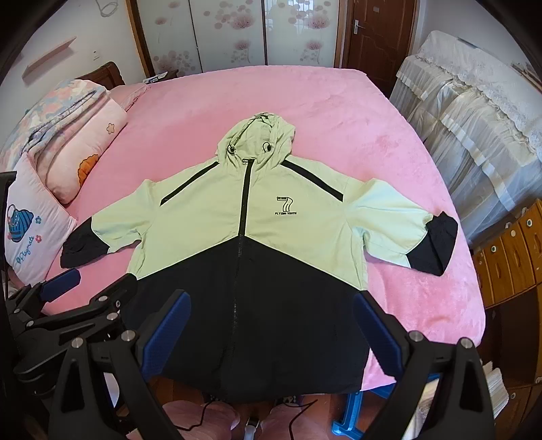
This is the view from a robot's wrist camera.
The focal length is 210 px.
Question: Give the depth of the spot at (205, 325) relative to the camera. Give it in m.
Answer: 0.351 m

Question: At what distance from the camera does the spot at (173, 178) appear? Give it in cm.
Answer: 55.0 cm

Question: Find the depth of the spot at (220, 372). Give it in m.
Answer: 0.307 m

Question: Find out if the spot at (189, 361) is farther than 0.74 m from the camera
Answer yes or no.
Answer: no

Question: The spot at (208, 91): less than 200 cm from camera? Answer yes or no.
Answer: yes

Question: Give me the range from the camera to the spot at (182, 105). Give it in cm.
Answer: 84.2 cm

